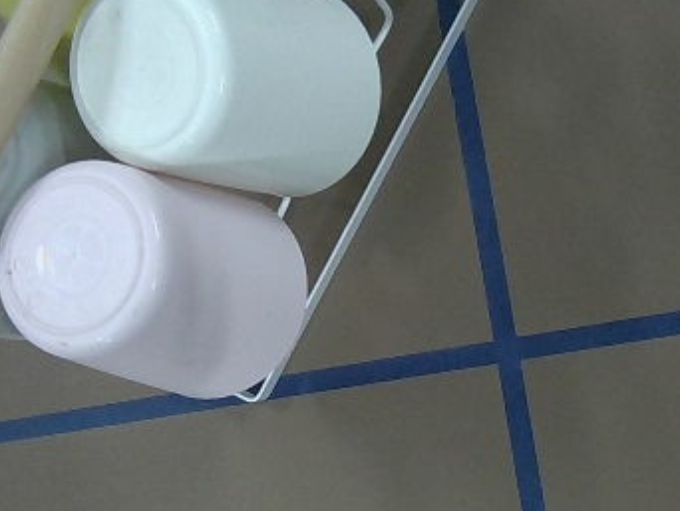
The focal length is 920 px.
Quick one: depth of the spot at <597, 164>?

39.4 cm

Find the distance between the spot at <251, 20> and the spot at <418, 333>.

17.5 cm

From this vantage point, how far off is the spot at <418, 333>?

40.4 cm

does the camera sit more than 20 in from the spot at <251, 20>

Nope

